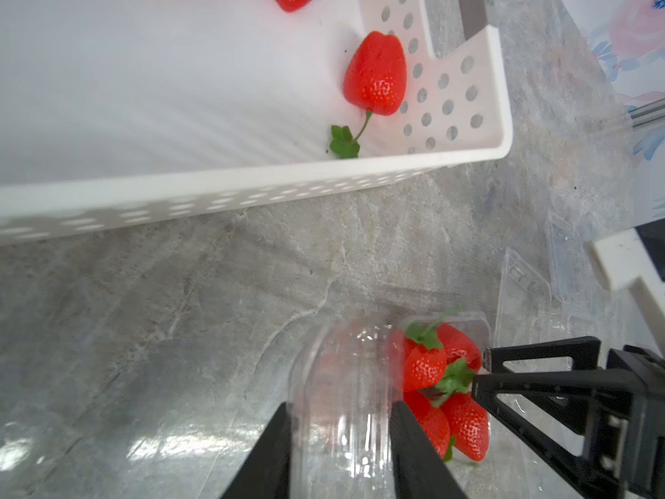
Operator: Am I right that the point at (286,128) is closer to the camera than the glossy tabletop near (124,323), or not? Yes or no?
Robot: No.
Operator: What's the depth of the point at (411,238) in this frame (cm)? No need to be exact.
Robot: 22cm.
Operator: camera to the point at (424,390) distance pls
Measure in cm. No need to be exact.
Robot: 18cm.
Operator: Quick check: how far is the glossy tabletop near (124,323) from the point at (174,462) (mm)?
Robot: 65mm.
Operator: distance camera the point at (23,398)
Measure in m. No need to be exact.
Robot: 0.11m.
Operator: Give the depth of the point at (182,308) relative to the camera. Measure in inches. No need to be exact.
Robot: 5in.
